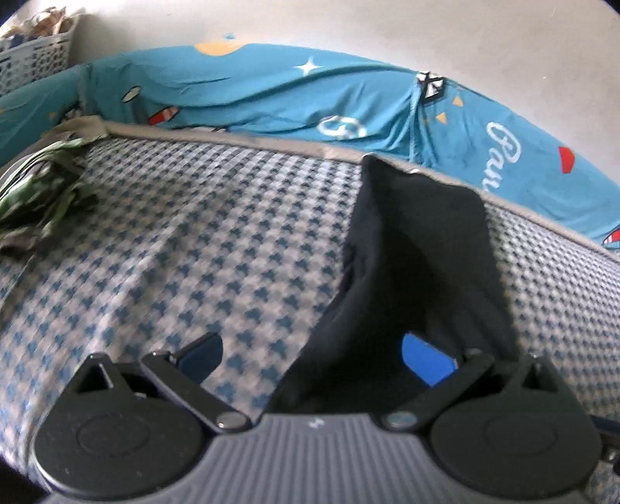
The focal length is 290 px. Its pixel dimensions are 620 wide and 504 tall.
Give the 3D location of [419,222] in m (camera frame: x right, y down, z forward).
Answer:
(0.108, -0.046, 0.288)

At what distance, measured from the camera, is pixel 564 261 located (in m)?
0.34

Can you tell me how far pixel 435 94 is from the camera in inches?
14.94

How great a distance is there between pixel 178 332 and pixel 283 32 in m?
0.53

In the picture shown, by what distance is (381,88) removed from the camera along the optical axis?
1.270 ft

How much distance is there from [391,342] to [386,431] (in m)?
0.15

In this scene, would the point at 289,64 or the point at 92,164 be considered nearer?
the point at 92,164

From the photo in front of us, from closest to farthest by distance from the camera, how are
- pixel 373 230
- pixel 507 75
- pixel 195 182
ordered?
pixel 373 230
pixel 195 182
pixel 507 75

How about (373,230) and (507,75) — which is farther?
(507,75)

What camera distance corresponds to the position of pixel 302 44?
1.365 ft

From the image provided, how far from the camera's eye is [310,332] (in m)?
0.21

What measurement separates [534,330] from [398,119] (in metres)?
0.36

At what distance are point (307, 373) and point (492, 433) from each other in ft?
0.42

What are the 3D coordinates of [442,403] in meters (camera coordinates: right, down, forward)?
(0.033, 0.036, 0.065)

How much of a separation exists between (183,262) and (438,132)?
1.364ft

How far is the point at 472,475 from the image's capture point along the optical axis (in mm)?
39

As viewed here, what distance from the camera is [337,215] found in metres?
0.32

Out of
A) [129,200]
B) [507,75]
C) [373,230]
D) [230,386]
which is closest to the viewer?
[230,386]

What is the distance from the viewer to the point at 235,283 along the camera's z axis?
0.758 feet

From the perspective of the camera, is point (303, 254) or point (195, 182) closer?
point (303, 254)

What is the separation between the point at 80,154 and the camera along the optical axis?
22.6cm

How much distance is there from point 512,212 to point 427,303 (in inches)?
13.38

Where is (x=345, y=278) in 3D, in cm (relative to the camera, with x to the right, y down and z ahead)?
(2.3, 0.9, 23.6)
